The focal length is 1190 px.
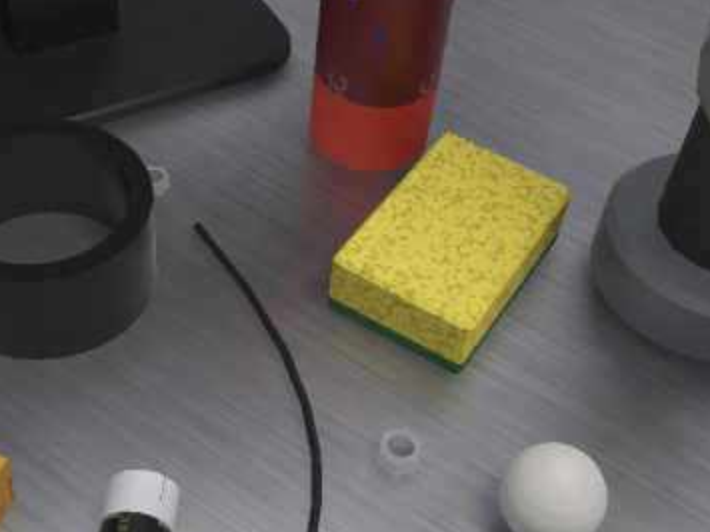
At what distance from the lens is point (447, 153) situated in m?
0.549

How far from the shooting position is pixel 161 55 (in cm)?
61.1

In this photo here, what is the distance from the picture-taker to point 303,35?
651mm

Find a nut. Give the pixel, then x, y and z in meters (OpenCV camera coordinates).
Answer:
(405,443), at (0.020, 0.071, 0.472)

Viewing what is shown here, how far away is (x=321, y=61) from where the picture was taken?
0.557 m

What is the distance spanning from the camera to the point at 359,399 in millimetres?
490

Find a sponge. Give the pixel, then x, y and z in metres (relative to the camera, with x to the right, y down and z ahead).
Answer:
(449, 251), at (0.040, -0.006, 0.508)

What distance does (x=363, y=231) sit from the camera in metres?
0.510
